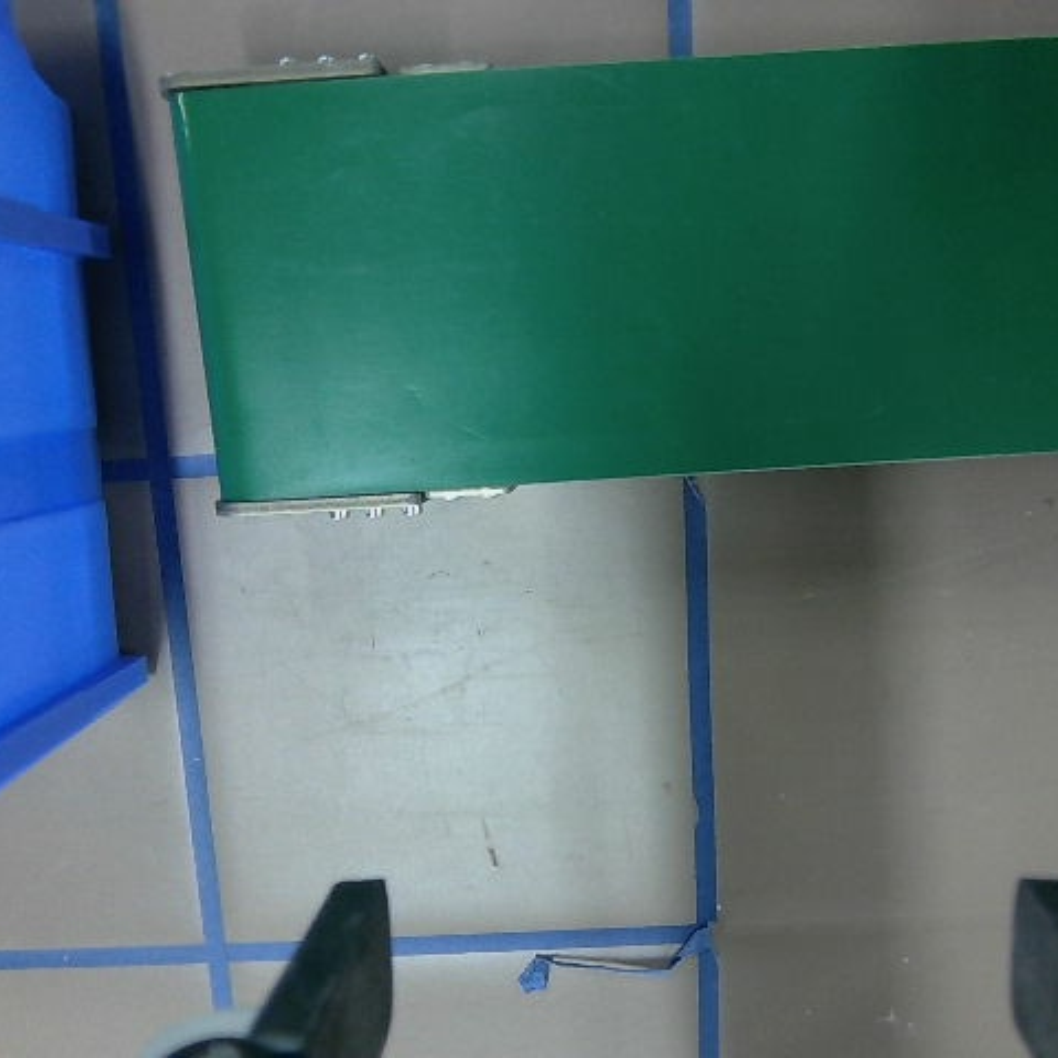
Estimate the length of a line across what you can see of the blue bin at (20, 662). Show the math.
Actual size: about 26.7 cm
Edge pixels: (33, 71), (33, 763)
Size in the image = 763 - 71 = 692 px
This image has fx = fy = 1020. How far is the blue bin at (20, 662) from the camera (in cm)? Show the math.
Distance from the camera = focal length * actual size / size in the image = 1020 * 26.7 / 692 = 39.4 cm
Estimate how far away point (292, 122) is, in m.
0.369
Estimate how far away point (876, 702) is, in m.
0.481
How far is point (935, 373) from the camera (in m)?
0.386
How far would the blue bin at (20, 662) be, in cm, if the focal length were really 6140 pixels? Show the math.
Distance from the camera = focal length * actual size / size in the image = 6140 * 26.7 / 692 = 236.9 cm
